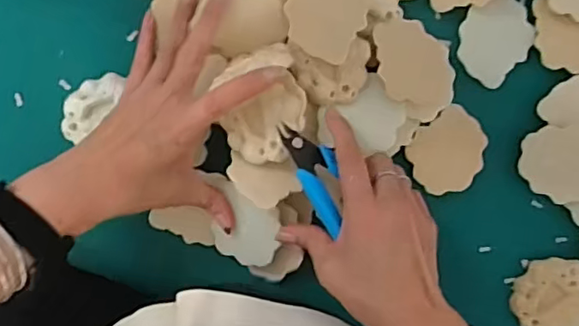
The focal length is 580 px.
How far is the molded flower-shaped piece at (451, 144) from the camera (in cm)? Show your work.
Edge pixels: (413, 177), (481, 127)
Actual span: about 6.6 cm
Apparent span = sqrt((481 - 413)^2 + (177 - 127)^2) = 84 px
Depth = focal length * actual span / apparent span = 580 * 6.6 / 84 = 45.6 cm
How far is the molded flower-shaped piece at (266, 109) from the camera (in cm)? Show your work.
Edge pixels: (242, 54), (281, 161)
Actual span: about 8.0 cm
Apparent span = sqrt((281 - 242)^2 + (161 - 54)^2) = 114 px
Depth = focal length * actual span / apparent span = 580 * 8.0 / 114 = 40.7 cm
